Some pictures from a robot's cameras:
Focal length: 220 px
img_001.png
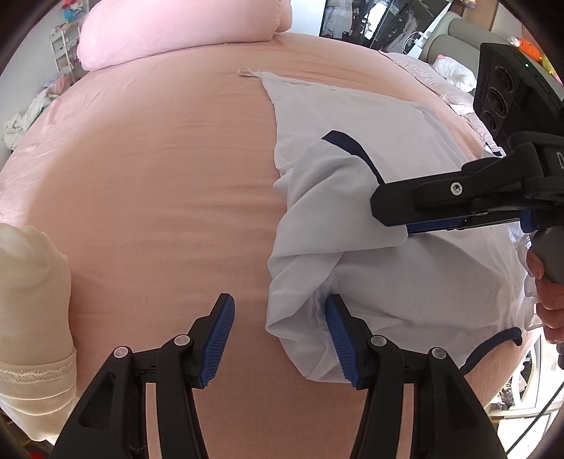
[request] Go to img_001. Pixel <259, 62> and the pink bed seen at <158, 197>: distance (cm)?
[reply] around 41.8 cm
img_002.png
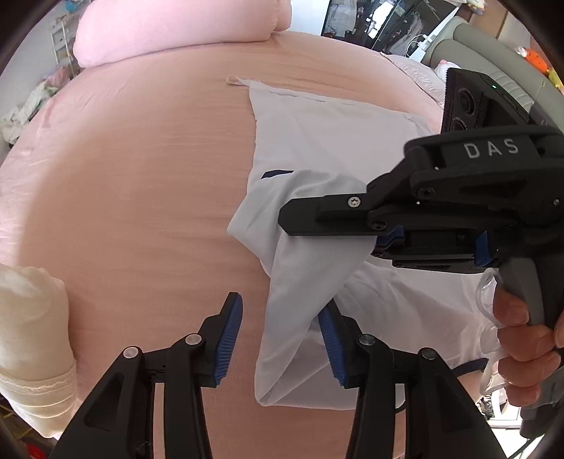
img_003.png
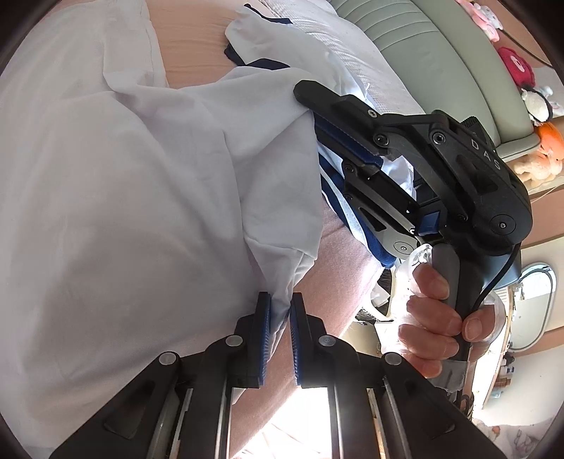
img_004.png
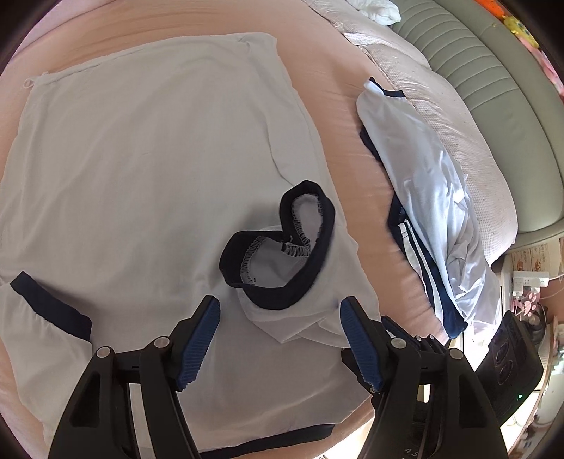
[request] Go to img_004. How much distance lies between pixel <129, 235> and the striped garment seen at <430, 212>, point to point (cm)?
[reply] around 29.4 cm
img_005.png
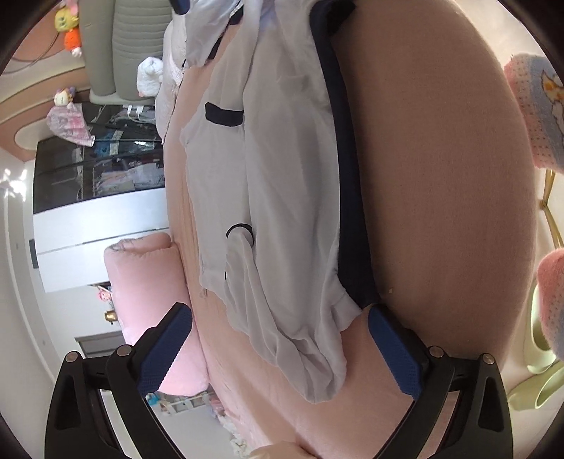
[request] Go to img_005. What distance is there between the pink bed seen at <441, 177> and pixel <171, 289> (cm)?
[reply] around 93.2 cm
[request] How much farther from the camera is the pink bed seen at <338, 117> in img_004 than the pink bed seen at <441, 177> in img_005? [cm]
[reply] 15.2 cm
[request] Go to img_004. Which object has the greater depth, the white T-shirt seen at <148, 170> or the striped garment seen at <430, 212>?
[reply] the striped garment
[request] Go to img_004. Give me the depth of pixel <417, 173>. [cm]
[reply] around 20.4 cm
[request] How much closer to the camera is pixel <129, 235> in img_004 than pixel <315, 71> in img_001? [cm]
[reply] 22.9 cm
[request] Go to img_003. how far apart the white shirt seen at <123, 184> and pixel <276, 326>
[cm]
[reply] around 10.8 cm
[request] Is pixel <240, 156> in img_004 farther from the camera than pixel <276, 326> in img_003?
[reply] yes
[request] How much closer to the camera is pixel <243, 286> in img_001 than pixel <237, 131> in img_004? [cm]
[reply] 3.8 cm
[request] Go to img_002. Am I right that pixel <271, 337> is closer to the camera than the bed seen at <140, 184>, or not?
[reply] yes
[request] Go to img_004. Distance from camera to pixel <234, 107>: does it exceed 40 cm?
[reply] no
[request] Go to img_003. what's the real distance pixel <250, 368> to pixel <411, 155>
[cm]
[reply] around 11.8 cm
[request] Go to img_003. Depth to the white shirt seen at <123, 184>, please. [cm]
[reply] around 8.4 cm
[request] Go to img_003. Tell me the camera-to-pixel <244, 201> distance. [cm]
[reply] around 11.8 cm
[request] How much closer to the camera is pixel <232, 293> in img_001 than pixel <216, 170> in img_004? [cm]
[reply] 2.7 cm
